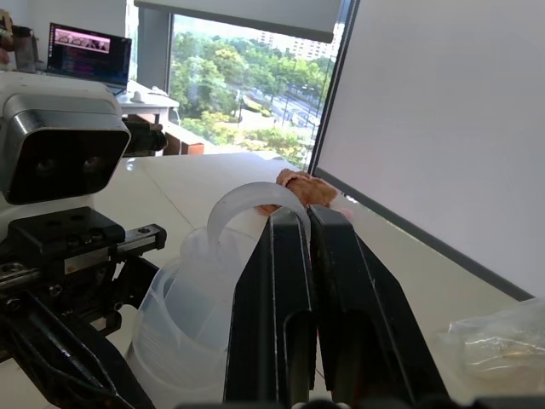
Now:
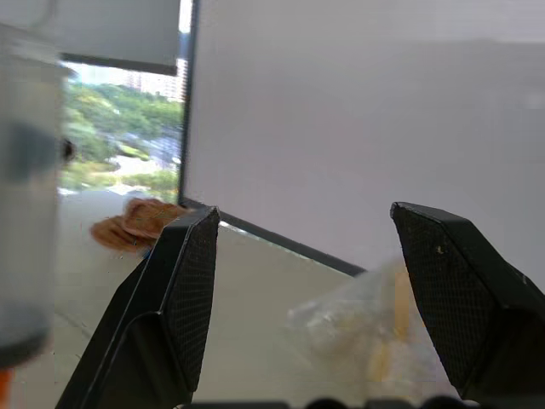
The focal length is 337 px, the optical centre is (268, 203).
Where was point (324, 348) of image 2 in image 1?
[484, 371]
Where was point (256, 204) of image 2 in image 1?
[394, 188]
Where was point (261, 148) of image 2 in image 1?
[411, 130]
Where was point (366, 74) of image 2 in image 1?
out of view
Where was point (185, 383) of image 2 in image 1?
on the gripper
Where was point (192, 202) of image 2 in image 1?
[324, 173]
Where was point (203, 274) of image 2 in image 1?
on the gripper
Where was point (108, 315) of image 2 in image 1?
on the gripper
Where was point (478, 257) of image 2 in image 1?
on the gripper
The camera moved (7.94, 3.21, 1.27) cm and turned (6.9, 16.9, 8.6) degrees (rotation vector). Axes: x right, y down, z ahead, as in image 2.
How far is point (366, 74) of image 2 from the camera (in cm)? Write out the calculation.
In image 1: out of view, so can't triangulate
Depth ≈ 61.6 cm
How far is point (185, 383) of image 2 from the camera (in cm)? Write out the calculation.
In image 1: it moves with the camera, so can't triangulate
Depth ≈ 6.8 cm
